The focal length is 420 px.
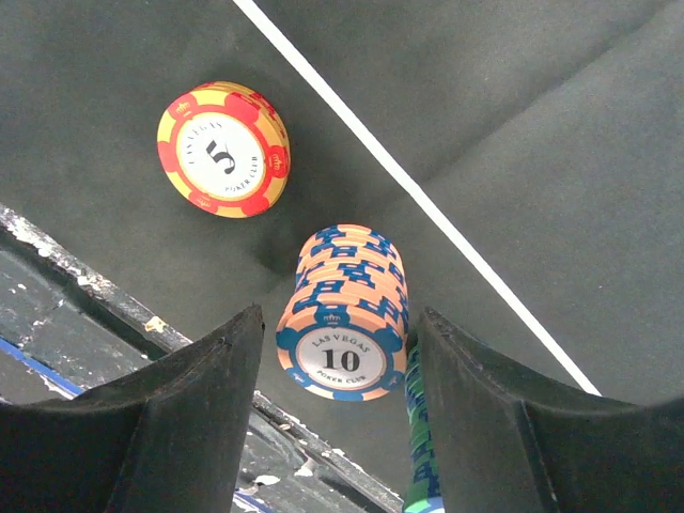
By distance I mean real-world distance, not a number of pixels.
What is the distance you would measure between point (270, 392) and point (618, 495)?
18.7 centimetres

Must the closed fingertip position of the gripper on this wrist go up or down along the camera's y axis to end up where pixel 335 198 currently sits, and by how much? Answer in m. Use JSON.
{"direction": "up", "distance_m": 0.041}

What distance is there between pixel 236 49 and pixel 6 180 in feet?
0.368

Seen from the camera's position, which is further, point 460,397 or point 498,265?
point 498,265

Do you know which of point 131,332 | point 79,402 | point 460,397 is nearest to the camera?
point 79,402

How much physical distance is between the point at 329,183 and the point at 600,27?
8.6cm

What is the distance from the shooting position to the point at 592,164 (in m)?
0.126

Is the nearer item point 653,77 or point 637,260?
point 653,77

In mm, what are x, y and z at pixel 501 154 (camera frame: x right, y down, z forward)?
(49, -33, 129)

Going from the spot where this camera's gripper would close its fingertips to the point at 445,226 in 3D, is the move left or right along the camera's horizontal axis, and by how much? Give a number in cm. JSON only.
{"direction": "right", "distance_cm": 3.7}

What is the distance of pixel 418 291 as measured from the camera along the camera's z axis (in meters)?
0.164

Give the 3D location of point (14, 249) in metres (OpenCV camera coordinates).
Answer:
(-0.157, -0.005, 0.198)

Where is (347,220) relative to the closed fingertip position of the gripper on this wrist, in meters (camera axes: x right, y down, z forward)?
(0.003, -0.034, 0.001)

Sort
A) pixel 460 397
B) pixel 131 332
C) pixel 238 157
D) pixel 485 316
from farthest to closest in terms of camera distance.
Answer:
pixel 131 332 > pixel 485 316 > pixel 238 157 > pixel 460 397

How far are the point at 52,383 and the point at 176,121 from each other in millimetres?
209

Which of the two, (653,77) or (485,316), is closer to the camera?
(653,77)

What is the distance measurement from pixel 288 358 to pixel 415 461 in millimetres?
56

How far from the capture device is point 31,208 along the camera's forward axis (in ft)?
0.555

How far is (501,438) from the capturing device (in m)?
0.069

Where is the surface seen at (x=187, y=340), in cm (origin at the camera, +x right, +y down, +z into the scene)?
(-7.5, 3.9, 20.3)

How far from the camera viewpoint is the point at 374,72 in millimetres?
121

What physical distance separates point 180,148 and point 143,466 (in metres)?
0.093

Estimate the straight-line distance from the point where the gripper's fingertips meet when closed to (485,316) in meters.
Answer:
0.061

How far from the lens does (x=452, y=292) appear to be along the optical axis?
16.2 centimetres

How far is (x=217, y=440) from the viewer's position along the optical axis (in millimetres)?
95

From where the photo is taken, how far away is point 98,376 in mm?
240

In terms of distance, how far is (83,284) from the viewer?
0.210 meters
